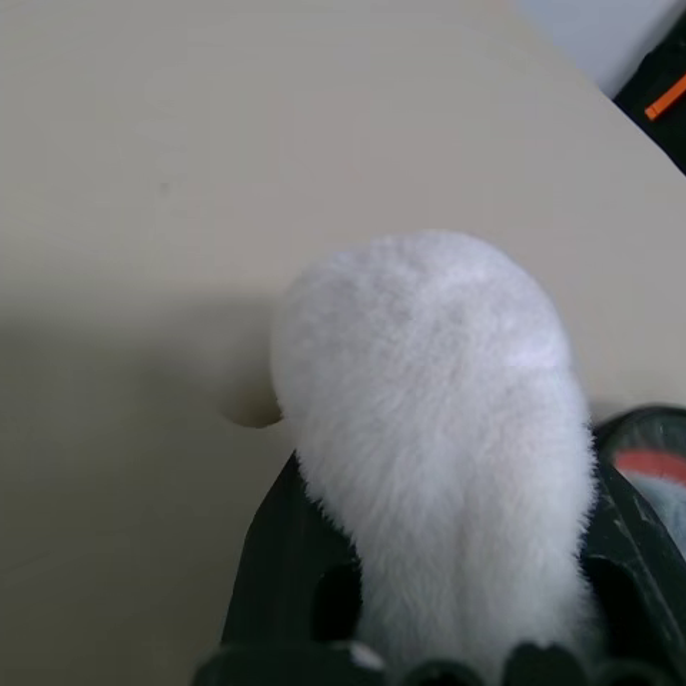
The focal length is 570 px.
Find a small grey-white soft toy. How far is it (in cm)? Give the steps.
Pixel: (429, 392)
Edge pixels: (318, 500), (586, 413)
Span in the image = √((586 − 318)² + (500 − 413)²) = 282 px
Physical span ≈ 3.4 cm
Depth = focal length × physical span ÷ span in the image = 570 × 3.4 ÷ 282 = 6.9 cm
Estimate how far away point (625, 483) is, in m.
0.069
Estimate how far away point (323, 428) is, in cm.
6.6
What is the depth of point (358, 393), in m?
0.065
